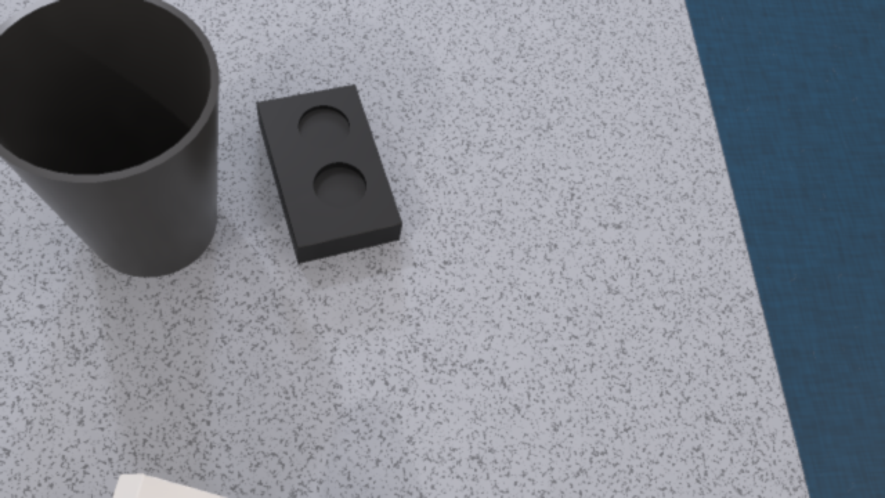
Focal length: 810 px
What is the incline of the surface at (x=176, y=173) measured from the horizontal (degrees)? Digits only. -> 83
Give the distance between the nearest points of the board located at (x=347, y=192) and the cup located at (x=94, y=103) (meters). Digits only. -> 0.029
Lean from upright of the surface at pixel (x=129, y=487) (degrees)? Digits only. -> 40
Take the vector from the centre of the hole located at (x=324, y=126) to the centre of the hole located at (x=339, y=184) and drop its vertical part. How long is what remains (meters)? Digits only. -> 0.035
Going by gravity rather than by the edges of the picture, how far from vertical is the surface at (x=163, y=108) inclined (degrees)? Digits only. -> 7
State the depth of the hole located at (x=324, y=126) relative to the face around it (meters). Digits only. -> 0.003
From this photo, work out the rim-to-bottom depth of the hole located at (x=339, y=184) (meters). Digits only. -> 0.005
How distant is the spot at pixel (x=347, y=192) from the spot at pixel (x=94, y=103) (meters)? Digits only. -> 0.122
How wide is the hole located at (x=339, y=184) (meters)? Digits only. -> 0.026
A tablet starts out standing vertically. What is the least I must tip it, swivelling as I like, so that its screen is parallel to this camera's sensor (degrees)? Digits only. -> 63
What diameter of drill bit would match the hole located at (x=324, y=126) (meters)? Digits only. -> 0.026
